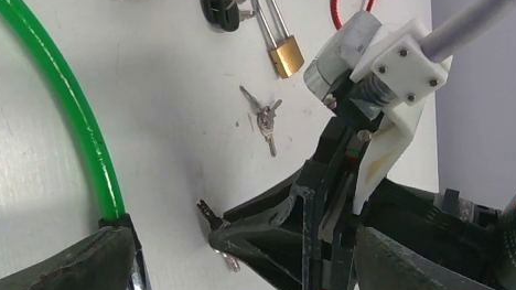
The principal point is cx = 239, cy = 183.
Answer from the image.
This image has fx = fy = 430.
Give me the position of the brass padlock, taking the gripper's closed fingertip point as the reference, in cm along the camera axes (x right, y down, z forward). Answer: 3.7, -12.4, 20.3
